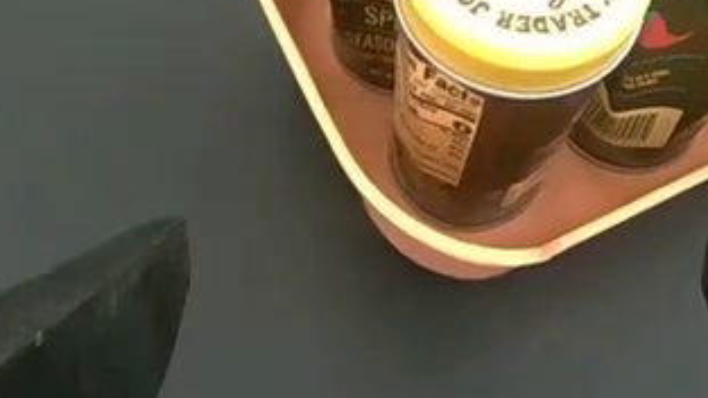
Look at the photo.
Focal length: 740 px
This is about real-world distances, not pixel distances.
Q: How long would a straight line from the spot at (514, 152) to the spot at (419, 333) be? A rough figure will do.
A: 74mm
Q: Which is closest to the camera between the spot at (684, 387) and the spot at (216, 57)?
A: The spot at (684, 387)
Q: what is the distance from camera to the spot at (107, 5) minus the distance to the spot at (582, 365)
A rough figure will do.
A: 45mm
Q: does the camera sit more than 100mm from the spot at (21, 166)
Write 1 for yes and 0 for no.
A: 1
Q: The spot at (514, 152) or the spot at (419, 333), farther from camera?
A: The spot at (419, 333)
